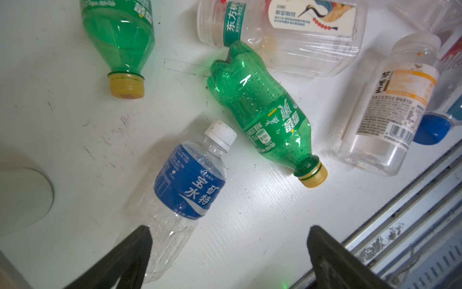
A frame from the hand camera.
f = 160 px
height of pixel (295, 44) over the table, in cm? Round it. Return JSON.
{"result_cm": 5}
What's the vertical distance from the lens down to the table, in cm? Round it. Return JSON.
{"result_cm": 21}
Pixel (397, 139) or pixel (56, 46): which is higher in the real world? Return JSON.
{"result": "pixel (397, 139)"}
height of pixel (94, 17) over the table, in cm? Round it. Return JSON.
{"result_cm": 6}
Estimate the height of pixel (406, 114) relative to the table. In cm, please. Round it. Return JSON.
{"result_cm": 6}
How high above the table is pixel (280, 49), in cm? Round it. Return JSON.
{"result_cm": 5}
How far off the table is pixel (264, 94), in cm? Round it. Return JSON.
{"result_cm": 5}
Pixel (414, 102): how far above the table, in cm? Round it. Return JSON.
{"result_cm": 6}
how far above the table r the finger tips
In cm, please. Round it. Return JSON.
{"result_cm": 11}
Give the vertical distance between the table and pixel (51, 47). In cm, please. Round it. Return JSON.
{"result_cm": 0}
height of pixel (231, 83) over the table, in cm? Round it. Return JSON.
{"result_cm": 5}
